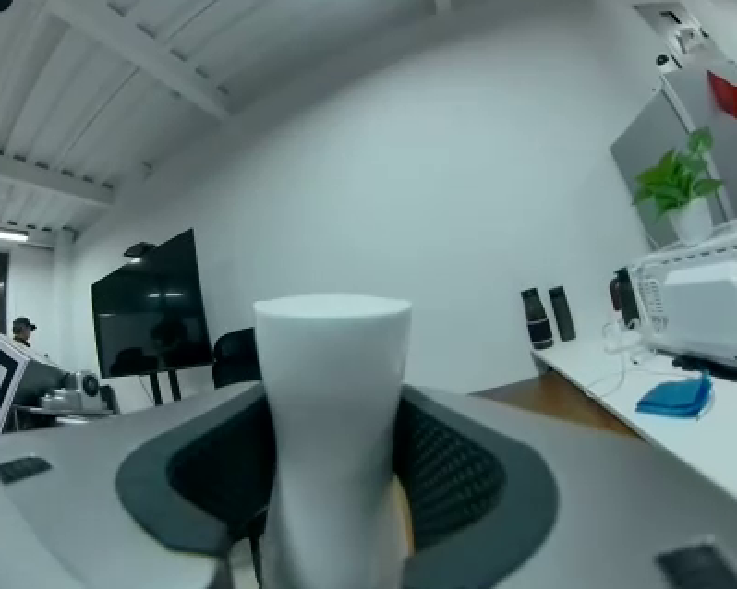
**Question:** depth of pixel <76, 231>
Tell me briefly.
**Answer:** Looking through the camera, pixel <76, 231> is about 88.6 inches away.

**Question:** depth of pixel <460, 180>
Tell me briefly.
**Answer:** Looking through the camera, pixel <460, 180> is about 47.0 inches away.

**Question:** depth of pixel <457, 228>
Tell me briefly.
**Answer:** Looking through the camera, pixel <457, 228> is about 47.6 inches away.

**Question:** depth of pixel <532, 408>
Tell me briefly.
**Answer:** Looking through the camera, pixel <532, 408> is about 26.9 inches away.

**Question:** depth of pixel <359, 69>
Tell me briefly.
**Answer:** Looking through the camera, pixel <359, 69> is about 51.5 inches away.

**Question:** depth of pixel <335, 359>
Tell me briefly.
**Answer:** Looking through the camera, pixel <335, 359> is about 3.3 inches away.

